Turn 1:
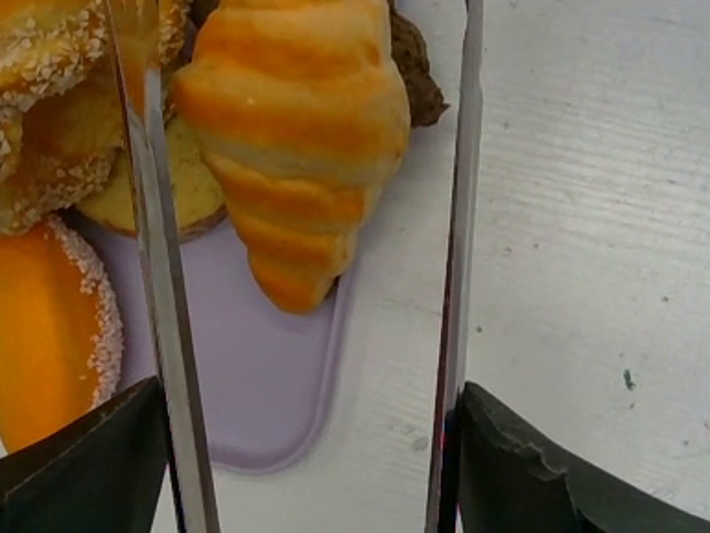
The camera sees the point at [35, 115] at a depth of 263 mm.
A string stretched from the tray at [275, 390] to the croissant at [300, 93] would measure 147 mm.
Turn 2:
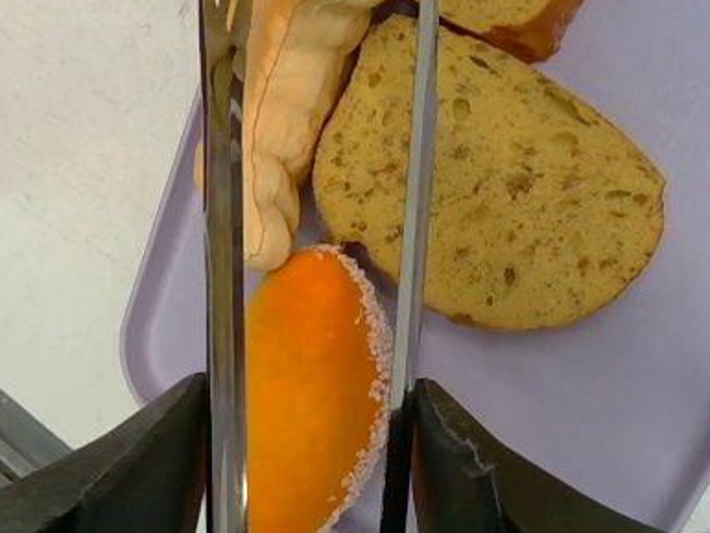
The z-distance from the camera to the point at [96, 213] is 324 mm.
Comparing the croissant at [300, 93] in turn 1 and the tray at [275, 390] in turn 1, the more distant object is the tray.
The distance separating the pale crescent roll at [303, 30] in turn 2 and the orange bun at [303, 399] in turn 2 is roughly 115 mm.
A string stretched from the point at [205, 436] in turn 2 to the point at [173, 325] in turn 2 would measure 175 mm.
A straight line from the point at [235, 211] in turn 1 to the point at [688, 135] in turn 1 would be 173 mm long.
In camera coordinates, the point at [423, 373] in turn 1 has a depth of 306 mm.
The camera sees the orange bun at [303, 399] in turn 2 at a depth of 225 mm.
